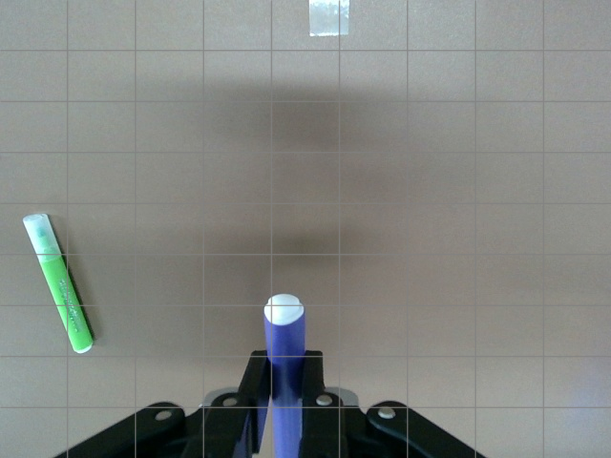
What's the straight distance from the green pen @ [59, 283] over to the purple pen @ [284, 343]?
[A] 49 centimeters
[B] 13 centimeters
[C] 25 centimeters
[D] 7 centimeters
C
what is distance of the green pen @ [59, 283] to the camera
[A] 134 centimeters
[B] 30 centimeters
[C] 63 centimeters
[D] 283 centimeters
B
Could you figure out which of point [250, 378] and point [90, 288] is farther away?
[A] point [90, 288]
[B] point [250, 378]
A
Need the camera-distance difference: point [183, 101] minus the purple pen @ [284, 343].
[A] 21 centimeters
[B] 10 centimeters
B
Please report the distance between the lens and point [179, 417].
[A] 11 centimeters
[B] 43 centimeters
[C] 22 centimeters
A
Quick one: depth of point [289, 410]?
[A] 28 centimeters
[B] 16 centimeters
B
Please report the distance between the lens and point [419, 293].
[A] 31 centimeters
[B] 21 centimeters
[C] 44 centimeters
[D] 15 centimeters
A
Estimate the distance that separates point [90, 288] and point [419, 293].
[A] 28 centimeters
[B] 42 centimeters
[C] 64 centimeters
A
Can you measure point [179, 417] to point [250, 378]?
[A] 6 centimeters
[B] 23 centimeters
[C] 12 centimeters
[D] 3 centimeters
D
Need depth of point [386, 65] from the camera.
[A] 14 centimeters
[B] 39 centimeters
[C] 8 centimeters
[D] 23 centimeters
D
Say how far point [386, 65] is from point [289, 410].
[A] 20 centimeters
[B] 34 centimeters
A
